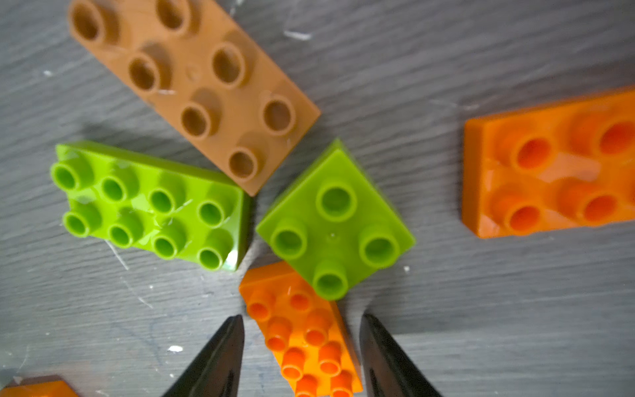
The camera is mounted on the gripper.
If you pull the longer orange brick at pixel 175,47 toward the centre of the photo, on which side of it are you, left or right?
Right

If y grows downward from the top of the photo, does the orange eight-stud lego brick at pixel 550,164 have a smaller y than the longer orange brick at pixel 175,47?
No

From the camera's viewpoint, should the long green brick at pixel 159,205 be moved right or left to close the sideways gap to the orange eight-stud lego brick at pixel 550,164?
Right

After giving the photo a quarter turn to the left, is the gripper above or below the long green brick at pixel 159,205?
Above

If the longer orange brick at pixel 175,47 and the orange eight-stud lego brick at pixel 550,164 swapped places, on which side of the orange eight-stud lego brick at pixel 550,164 would the longer orange brick at pixel 175,47 then be in the image, right or left?
Right

